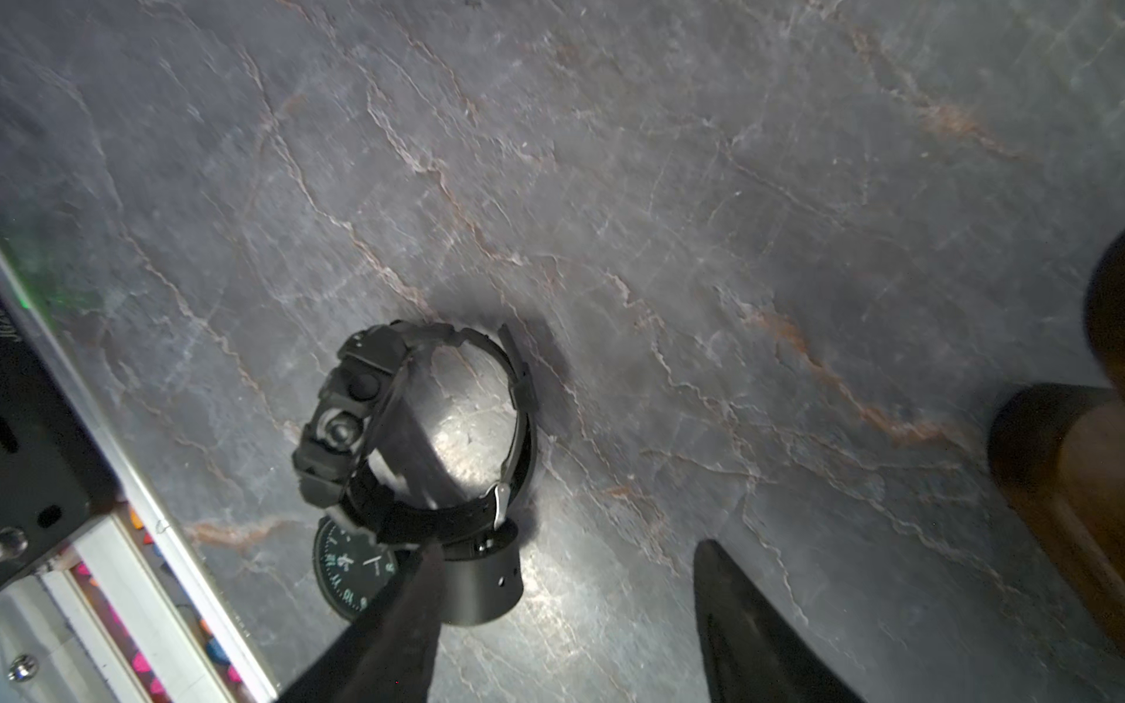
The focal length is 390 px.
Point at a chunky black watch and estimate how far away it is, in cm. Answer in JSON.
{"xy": [372, 525], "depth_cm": 12.7}
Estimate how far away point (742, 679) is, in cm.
6.5
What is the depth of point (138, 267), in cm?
15.9
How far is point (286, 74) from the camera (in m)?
0.156
